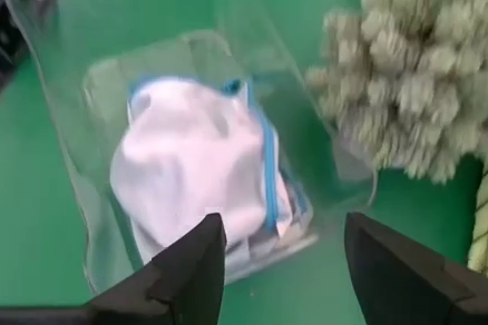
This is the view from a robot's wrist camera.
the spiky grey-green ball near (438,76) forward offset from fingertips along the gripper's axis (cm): 12.4
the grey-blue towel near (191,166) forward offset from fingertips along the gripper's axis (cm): 12.3
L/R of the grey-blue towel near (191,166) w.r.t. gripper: left
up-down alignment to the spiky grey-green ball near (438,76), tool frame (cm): up 3.7
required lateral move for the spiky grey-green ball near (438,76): right
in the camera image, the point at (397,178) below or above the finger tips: above
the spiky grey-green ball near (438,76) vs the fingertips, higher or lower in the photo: higher
